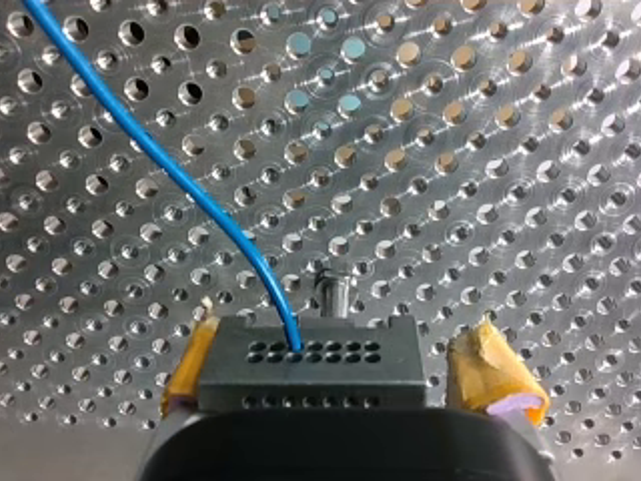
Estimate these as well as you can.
z offset the point at 55,429 from the point at 617,273	0.059 meters.
real distance the point at 635,397 to the point at 617,273	0.075 meters.
3D distance between the point at 473,91 and the point at 455,89	0.007 meters.
more distant of the point at 49,415 / the point at 473,91	The point at 49,415.
closer one (the point at 635,397, the point at 455,89)	The point at 455,89.
Euclidean the point at 371,241–the point at 49,415	0.193 meters.
